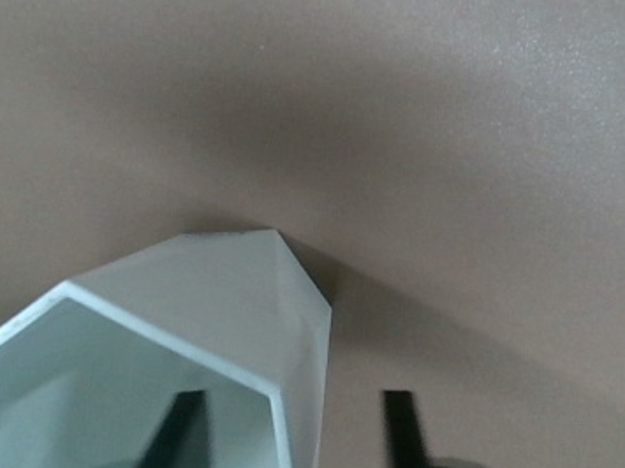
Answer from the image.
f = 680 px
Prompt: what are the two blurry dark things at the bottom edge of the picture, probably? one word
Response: gripper

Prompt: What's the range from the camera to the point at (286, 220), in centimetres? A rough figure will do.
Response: Approximately 22 cm

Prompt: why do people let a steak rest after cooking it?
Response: resting helps the meat hold on to its juices when it's cut.

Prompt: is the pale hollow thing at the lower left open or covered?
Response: it's open, and you can see right inside it.

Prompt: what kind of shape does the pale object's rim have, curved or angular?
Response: it's angular, with straight edges meeting at corners.

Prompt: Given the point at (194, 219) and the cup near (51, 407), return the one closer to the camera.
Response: The cup near (51, 407)

